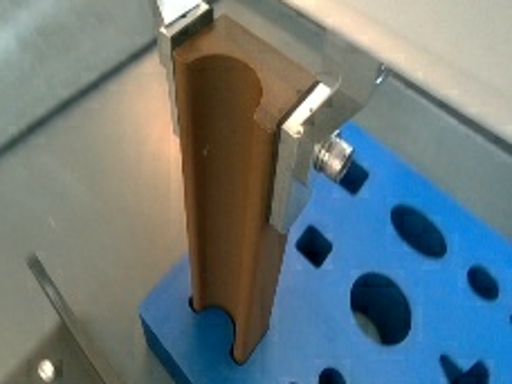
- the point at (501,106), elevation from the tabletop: 8.9 inches
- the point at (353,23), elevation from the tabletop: 8.9 inches
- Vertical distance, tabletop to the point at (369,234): 1.9 inches
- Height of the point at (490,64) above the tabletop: 9.1 inches
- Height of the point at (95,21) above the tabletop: 1.3 inches
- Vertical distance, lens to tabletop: 10.5 inches
